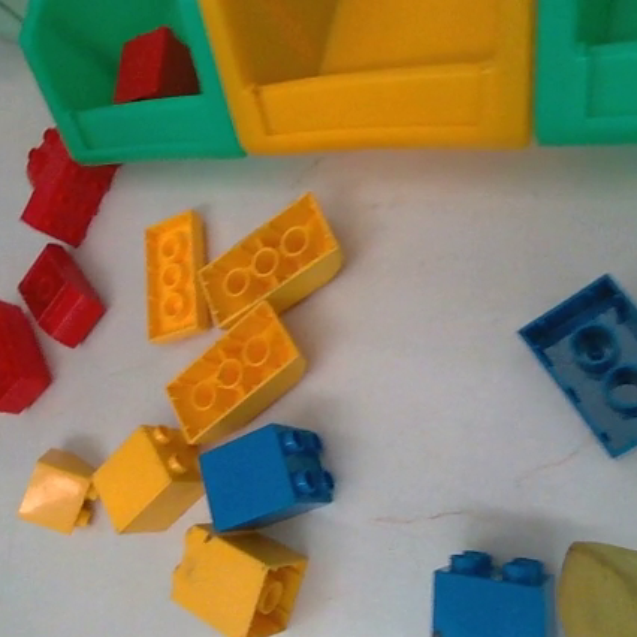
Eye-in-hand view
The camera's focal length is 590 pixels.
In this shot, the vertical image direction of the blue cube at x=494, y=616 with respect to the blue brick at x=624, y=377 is down.
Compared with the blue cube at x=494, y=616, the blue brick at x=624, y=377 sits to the right in the photo.
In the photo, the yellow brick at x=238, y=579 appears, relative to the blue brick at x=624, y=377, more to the left.
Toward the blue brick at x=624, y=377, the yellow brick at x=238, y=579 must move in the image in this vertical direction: up.
